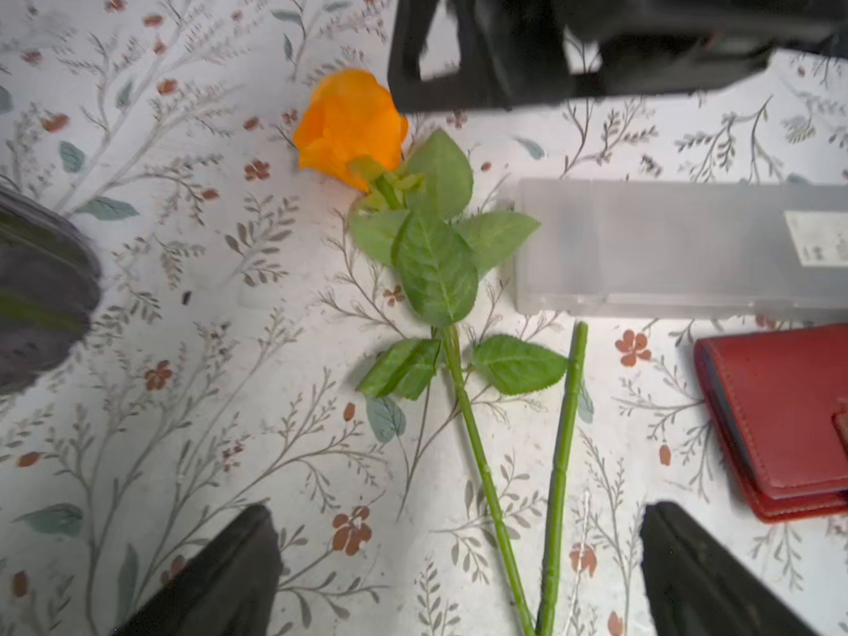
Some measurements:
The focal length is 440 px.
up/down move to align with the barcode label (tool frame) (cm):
0.4 up
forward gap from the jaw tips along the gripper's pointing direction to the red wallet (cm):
8.3
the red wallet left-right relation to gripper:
right
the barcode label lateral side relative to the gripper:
right
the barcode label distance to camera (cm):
22.5
